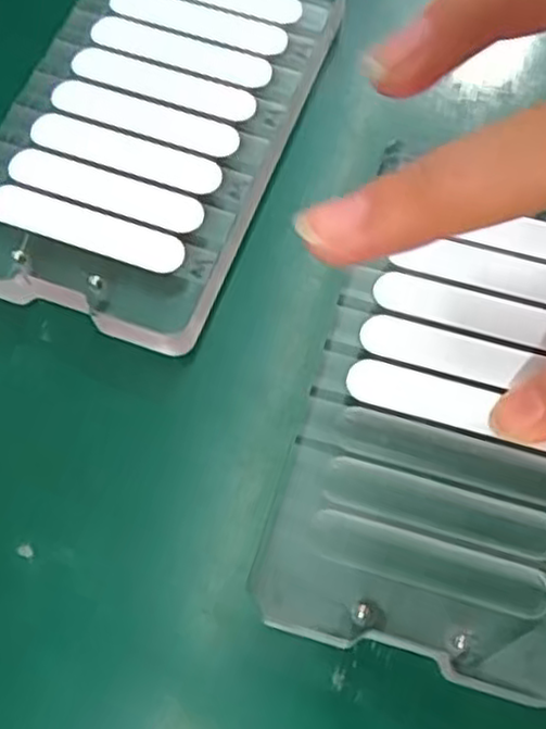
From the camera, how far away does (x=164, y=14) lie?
221 mm

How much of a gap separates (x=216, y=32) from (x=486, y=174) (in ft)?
0.396

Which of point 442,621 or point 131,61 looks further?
point 131,61

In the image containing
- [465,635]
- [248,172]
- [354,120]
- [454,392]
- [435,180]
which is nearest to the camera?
[435,180]

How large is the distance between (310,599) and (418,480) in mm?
34

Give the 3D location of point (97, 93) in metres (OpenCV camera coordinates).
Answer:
(-0.046, -0.071, 0.209)

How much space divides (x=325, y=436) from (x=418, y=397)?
2.3 cm

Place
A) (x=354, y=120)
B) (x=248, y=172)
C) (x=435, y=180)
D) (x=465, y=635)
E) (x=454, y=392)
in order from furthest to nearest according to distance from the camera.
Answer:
(x=354, y=120) > (x=248, y=172) > (x=454, y=392) > (x=465, y=635) > (x=435, y=180)

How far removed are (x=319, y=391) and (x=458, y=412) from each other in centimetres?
3.1

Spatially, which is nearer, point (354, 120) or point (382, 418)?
point (382, 418)

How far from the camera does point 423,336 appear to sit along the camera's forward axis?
7.01 inches

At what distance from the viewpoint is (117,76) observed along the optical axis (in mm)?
212

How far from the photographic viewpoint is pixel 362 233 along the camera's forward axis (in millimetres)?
132

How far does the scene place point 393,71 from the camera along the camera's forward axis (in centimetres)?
13.4

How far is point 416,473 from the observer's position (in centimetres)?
16.6

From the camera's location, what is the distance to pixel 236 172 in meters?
0.198

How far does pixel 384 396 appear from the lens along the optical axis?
172 mm

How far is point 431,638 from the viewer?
15.1 centimetres

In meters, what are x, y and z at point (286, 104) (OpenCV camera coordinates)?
(0.004, -0.069, 0.207)

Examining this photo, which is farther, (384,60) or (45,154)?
(45,154)

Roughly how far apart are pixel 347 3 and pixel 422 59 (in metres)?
0.111

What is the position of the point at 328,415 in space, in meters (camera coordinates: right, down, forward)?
(0.013, 0.012, 0.172)
